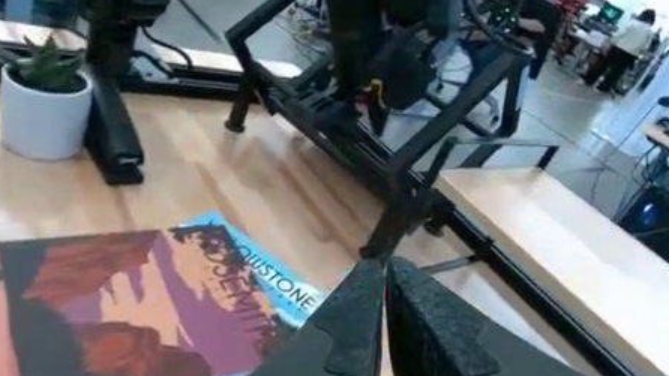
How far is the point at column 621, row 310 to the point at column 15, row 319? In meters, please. 0.411 m
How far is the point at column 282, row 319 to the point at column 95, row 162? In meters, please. 0.267 m
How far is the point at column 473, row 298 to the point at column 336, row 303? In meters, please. 0.517 m
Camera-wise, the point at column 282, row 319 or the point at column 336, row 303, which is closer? The point at column 336, row 303
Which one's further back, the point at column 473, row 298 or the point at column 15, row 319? The point at column 473, row 298
